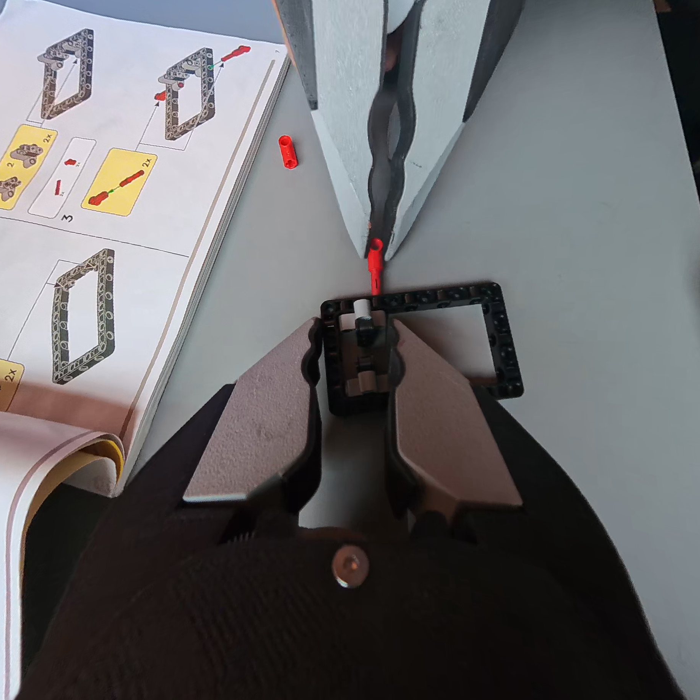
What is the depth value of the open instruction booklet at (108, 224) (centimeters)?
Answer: Its depth is about 17.1 centimetres.
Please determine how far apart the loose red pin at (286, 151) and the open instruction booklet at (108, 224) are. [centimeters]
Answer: About 10.6 centimetres.
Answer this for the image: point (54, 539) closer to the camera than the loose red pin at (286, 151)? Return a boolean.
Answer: True
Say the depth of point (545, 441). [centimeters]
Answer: The camera is 13.8 centimetres from point (545, 441).
